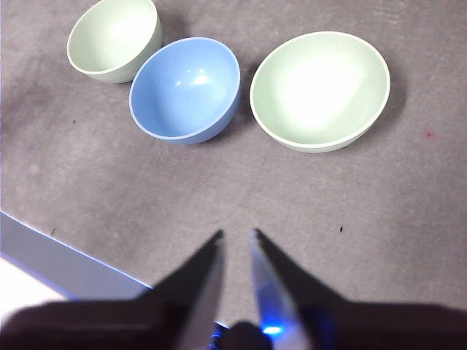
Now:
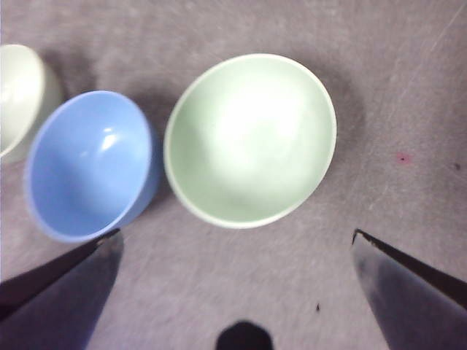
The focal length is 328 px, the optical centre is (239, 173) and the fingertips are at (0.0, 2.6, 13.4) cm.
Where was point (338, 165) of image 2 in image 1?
[378, 131]
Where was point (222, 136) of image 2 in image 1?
[289, 93]
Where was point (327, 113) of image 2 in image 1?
[381, 85]
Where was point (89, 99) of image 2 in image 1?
[194, 42]
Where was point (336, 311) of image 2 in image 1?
[355, 233]
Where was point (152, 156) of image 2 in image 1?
[237, 92]
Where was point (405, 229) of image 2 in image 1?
[421, 183]
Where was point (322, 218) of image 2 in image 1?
[358, 167]
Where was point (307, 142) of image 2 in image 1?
[359, 107]
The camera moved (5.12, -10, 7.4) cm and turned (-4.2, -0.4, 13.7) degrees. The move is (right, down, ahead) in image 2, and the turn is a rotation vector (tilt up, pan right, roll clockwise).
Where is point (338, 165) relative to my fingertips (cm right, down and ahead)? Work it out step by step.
Match in image 1: (378, 131)
Lens distortion: small
Without the rotation = (378, 131) rotated by (4.2, 0.4, -13.7) degrees = (366, 74)
Shift in y = 74 - 165 = -91 px
Pixels from centre = 74 - 173 = -99 px
Depth = (focal length · move down - pixels from centre · move ahead) / shift = (328 · (-10) - (-99) · 7.4) / (-91) = (-3280 - (-732.6)) / (-91) = -2547.4 / (-91) = 28.0 cm
Right of the camera = (x - centre x) · depth / focal length = (338 - 239) · 28.0 / 328 = 8.5 cm
Down from the camera = (y - centre y) · depth / focal length = (165 - 173) · 28.0 / 328 = -0.7 cm
From the fingertips = (right, down, depth) - fingertips = (8.5, -0.7, 28.0) - (0.0, 2.6, 13.4) = (8.5, -3.3, 14.6) cm
Is that point where the fingertips would close? no
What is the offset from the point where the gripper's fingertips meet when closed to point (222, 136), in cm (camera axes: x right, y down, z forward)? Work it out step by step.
Match in image 1: (289, 93)
Lens distortion: small
Without the rotation = (289, 93) rotated by (4.2, 0.4, -13.7) degrees = (269, 57)
Shift in y = 57 - 136 = -79 px
Pixels from centre = 57 - 173 = -116 px
Depth = (focal length · move down - pixels from centre · move ahead) / shift = (328 · (-10) - (-116) · 7.4) / (-79) = (-3280 - (-858.4)) / (-79) = -2421.6 / (-79) = 30.7 cm
Right of the camera = (x - centre x) · depth / focal length = (222 - 239) · 30.7 / 328 = -1.6 cm
Down from the camera = (y - centre y) · depth / focal length = (136 - 173) · 30.7 / 328 = -3.5 cm
From the fingertips = (right, down, depth) - fingertips = (-1.6, -3.5, 30.7) - (0.0, 2.6, 13.4) = (-1.6, -6.1, 17.3) cm
Is that point where the fingertips would close? no
